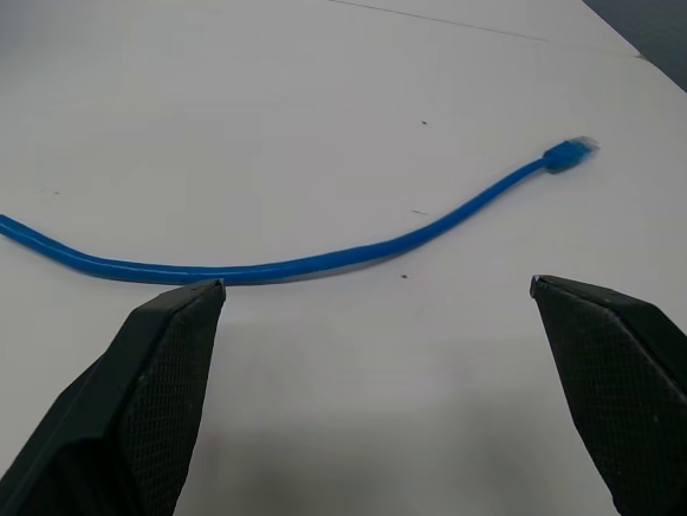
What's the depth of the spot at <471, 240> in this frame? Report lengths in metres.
0.17 m
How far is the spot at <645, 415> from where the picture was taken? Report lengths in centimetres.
7 cm
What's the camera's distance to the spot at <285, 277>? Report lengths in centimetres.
14 cm
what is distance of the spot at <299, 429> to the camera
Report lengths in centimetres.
11 cm
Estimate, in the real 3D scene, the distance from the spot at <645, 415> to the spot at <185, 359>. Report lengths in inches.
3 in
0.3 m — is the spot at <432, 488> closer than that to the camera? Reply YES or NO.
YES
